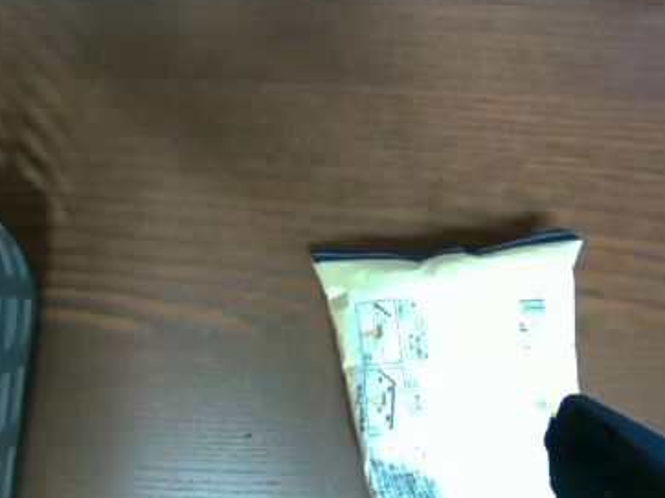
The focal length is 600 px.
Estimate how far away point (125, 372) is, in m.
0.322
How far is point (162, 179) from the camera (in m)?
0.338
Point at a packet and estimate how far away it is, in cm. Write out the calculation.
Pixel: (454, 320)
Opposite edges: (352, 408), (577, 387)
Apparent size = sqrt((577 - 352)**2 + (408 - 387)**2) = 226 px
True size ~ 11.3 cm
Depth = focal length * true size / apparent size = 600 * 11.3 / 226 = 30.0 cm
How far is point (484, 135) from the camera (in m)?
0.342
